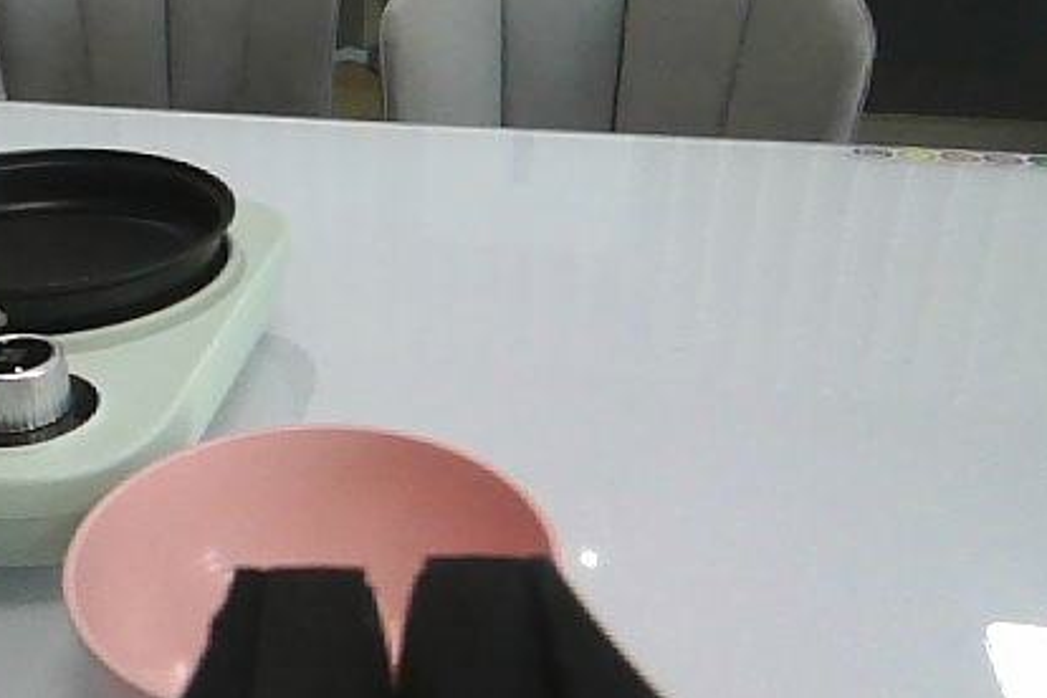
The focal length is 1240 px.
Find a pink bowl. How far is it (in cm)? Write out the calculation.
Position in the image: (375, 502)
Endpoints: (76, 625), (501, 475)
Span in pixels = √((501 − 76)² + (625 − 475)²) = 451 px
Physical span ≈ 13.0 cm
Distance from the camera = focal length × physical span ÷ span in pixels = 1240 × 13.0 ÷ 451 = 35.7 cm
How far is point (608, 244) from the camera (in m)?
0.696
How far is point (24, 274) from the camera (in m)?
0.513
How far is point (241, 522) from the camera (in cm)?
38.6
